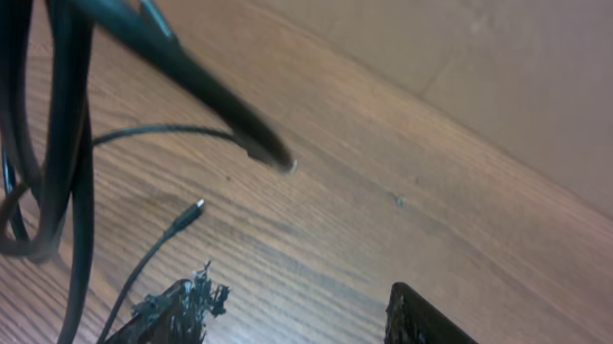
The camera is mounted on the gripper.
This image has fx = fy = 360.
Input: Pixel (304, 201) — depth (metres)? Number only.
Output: 0.34
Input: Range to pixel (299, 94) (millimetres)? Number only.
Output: 417
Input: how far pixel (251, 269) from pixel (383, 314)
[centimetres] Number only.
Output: 12
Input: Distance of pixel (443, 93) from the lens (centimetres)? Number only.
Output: 45
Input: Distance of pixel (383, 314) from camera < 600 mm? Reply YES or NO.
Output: YES
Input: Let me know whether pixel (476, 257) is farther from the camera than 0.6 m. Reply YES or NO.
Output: NO
